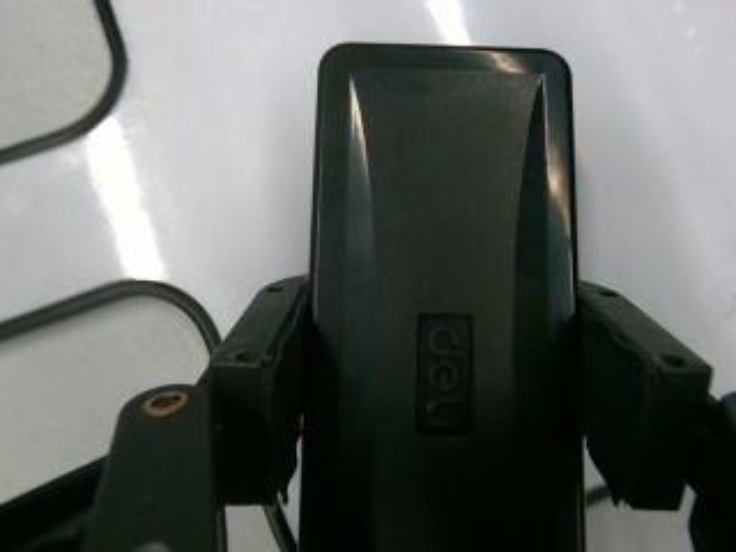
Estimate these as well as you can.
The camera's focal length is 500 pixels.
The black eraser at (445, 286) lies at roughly eight centimetres from the camera.
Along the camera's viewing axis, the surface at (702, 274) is twelve centimetres out.
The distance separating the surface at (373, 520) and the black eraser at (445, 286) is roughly four centimetres.
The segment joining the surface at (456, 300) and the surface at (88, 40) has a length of twelve centimetres.
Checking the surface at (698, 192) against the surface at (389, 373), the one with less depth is the surface at (389, 373).
